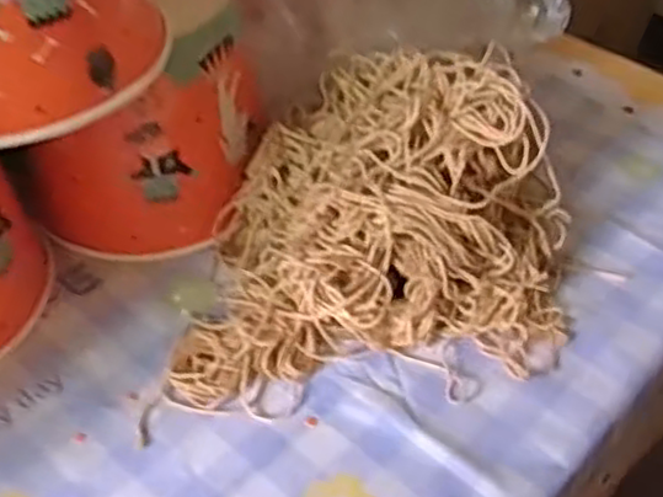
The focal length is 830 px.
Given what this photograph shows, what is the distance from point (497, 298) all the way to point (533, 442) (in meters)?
0.09

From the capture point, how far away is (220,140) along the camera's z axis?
1.580 feet

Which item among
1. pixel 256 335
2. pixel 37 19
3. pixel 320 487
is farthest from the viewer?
pixel 256 335

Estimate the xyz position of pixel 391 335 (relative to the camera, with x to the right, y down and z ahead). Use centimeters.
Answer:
(3.3, 4.7, 45.1)

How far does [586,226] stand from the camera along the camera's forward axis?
0.53 metres

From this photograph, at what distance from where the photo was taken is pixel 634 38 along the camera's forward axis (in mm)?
1615

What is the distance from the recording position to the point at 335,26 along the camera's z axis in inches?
22.39

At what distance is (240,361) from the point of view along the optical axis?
43.3 centimetres

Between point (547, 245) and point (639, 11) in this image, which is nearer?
point (547, 245)

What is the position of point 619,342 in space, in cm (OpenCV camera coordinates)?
(16.2, 5.3, 45.7)

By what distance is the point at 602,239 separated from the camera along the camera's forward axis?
1.708ft

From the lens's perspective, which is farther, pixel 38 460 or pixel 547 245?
pixel 547 245

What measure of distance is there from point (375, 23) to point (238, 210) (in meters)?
0.18

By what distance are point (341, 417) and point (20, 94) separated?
21.5 centimetres

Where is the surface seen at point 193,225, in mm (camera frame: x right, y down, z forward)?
(-82, -14, 501)

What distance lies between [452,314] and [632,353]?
0.10m

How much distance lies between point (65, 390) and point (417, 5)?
0.34m

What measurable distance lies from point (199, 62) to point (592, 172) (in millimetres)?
284

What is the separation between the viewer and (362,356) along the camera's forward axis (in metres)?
0.45

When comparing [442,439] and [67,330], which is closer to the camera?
[442,439]

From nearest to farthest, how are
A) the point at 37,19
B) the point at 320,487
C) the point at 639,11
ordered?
the point at 37,19 < the point at 320,487 < the point at 639,11

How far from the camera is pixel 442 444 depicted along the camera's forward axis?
0.41 meters

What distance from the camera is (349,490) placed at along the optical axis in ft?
1.29
